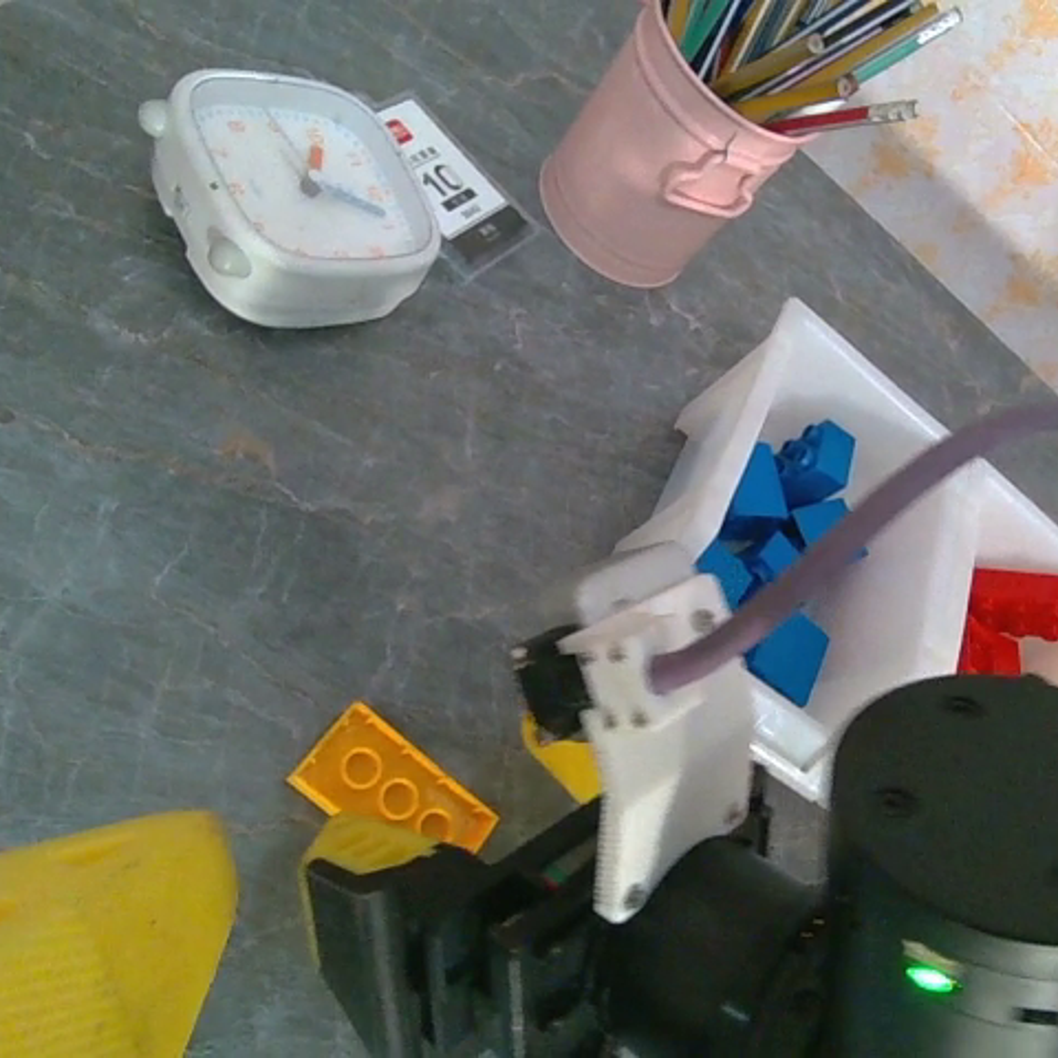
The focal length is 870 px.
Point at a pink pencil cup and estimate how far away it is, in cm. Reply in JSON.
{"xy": [657, 164], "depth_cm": 38.6}
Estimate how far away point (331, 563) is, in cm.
31.4
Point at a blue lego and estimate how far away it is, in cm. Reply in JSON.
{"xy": [814, 463], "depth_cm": 40.4}
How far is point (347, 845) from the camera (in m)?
0.23
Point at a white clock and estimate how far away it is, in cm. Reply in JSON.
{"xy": [294, 203], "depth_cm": 31.9}
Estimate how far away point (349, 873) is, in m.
0.21
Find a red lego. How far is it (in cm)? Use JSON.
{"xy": [1019, 605], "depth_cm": 44.3}
